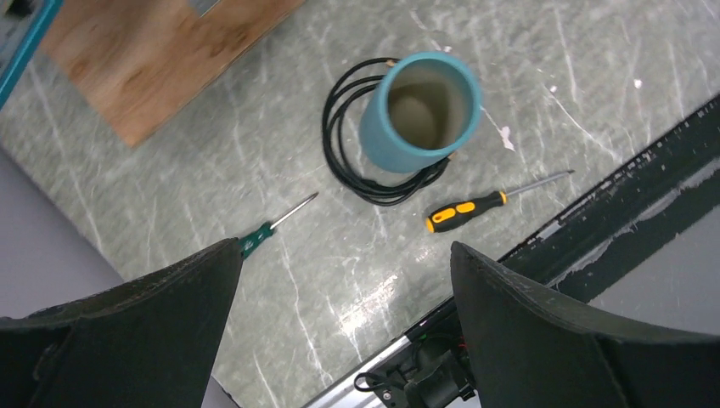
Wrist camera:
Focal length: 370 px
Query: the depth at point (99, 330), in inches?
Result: 2.7 in.
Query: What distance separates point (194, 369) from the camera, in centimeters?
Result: 10.9 cm.
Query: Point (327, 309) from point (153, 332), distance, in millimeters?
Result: 418 mm.
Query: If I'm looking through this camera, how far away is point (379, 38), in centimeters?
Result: 44.9 cm.
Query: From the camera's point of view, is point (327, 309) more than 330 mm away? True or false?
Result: True.
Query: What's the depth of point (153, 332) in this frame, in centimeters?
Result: 8.7 cm.
